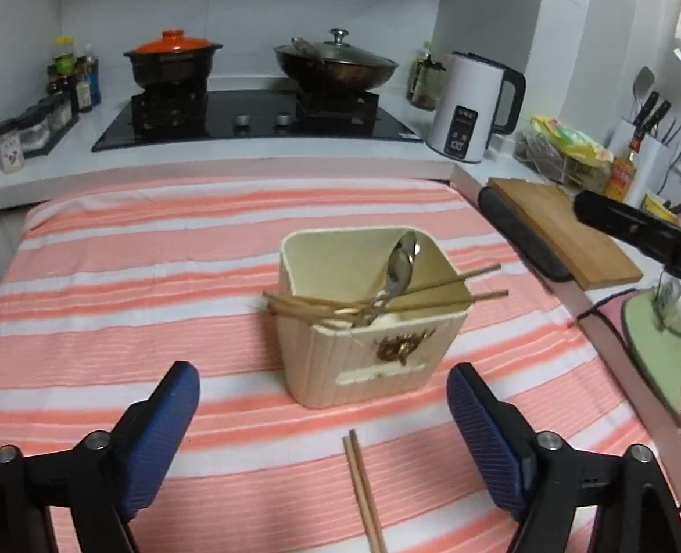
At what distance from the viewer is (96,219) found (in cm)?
49.0

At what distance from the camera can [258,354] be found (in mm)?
375

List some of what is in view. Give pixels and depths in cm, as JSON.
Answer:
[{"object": "chopsticks", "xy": [376, 531], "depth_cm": 25.0}]

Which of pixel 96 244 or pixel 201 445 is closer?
pixel 201 445

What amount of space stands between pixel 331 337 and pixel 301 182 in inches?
17.55

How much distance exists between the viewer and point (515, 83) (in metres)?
0.648

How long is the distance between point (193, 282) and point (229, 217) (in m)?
0.154

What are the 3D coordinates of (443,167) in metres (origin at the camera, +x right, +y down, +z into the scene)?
(0.229, -0.239, 0.748)

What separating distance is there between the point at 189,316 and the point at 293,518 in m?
0.254

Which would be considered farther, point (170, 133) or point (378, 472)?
point (170, 133)

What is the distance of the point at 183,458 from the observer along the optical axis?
0.272 meters

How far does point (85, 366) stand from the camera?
0.311 metres

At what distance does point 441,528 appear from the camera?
0.258 metres

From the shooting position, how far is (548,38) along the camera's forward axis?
66.2 cm

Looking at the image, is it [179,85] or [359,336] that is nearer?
[359,336]

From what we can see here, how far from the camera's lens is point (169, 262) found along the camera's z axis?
45.1cm

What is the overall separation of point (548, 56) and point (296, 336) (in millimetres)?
955

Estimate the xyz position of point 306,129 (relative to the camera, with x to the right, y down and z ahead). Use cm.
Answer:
(-7.2, -32.3, 74.2)
